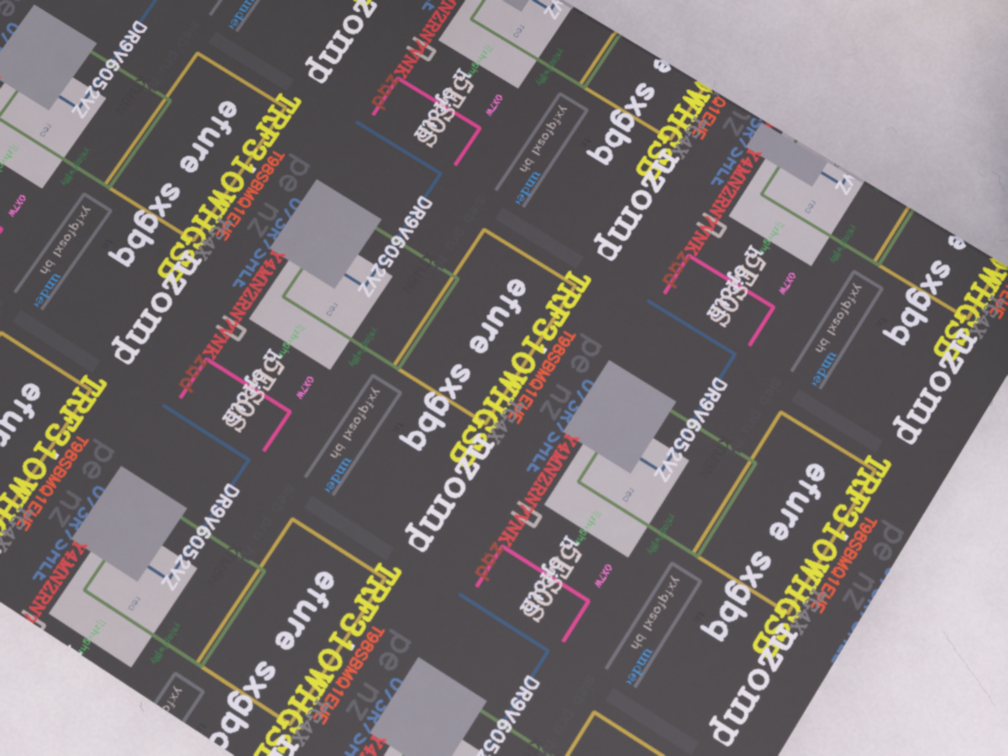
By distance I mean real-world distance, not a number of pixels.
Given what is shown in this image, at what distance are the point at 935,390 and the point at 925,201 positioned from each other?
5.3 centimetres

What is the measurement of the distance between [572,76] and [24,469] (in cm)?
12.9

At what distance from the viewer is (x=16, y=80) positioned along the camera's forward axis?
1.400 feet

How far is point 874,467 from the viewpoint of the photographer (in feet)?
1.350

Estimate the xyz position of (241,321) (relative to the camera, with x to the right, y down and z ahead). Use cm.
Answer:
(-5.0, -1.1, 41.7)

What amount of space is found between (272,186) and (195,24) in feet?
0.120

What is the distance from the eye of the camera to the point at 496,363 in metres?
0.415

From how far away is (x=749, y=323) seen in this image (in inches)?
16.42

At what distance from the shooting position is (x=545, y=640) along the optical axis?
0.405 m

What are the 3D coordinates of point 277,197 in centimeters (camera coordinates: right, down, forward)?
(-4.4, -3.5, 42.2)

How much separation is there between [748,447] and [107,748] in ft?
0.451

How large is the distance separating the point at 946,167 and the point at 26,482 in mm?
196

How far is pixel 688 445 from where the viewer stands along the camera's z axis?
412 millimetres

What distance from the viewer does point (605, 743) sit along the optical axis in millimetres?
401

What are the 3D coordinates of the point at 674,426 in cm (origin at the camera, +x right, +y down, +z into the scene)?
(3.2, 0.9, 41.3)

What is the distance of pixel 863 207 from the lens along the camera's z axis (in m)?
0.422

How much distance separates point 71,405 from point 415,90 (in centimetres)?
9.0

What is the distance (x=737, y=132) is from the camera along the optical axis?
1.394ft
